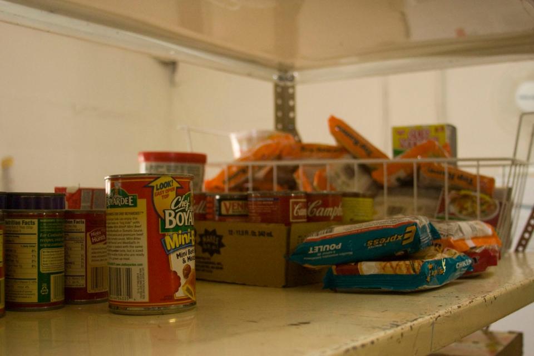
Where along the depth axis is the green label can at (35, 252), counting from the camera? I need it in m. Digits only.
0.758
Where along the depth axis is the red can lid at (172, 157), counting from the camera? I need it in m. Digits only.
1.069
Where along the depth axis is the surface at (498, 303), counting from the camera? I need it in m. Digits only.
0.791
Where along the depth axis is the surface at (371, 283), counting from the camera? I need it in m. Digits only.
0.813
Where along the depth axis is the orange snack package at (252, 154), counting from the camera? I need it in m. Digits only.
1.198
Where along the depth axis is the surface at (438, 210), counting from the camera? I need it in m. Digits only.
1.095
